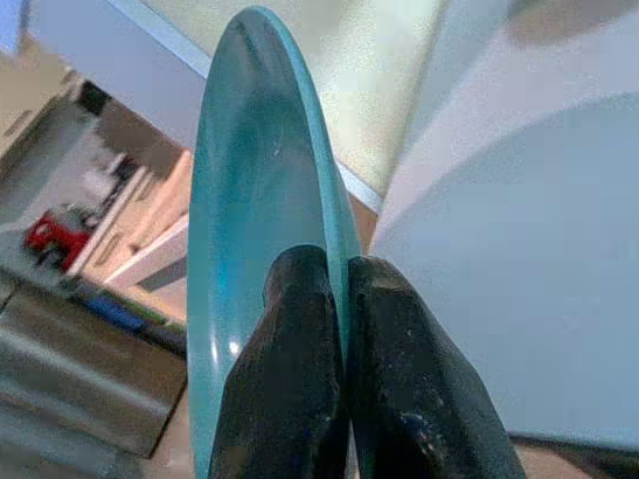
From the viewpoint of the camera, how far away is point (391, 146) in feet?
1.324

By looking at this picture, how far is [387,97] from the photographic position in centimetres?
41.6

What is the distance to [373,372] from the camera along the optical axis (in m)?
0.063

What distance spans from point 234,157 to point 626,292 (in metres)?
0.169

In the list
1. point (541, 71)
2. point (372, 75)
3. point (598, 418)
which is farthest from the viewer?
point (372, 75)

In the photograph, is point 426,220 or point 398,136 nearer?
point 426,220

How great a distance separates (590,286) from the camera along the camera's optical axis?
0.185 metres

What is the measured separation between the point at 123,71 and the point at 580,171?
290mm

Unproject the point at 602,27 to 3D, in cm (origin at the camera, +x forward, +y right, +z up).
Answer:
(26.2, 15.4, 11.6)

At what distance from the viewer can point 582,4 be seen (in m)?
0.289

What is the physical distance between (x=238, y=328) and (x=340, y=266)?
16.0 centimetres

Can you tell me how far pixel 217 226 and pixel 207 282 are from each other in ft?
0.099

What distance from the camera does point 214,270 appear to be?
0.248 meters

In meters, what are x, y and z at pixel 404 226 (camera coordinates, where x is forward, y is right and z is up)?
(0.318, 0.057, 0.009)

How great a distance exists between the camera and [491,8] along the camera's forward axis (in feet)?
1.292

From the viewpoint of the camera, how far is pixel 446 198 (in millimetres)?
297

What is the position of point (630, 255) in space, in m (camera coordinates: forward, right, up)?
(0.178, 0.115, -0.006)

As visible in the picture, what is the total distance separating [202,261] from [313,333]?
195 millimetres

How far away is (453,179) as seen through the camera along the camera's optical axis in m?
0.301

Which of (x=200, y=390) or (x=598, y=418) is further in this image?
(x=200, y=390)

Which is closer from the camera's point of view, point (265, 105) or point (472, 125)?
point (265, 105)

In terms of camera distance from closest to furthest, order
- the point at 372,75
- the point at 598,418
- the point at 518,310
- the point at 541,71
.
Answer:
the point at 598,418 → the point at 518,310 → the point at 541,71 → the point at 372,75

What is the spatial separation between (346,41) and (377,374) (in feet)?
1.282
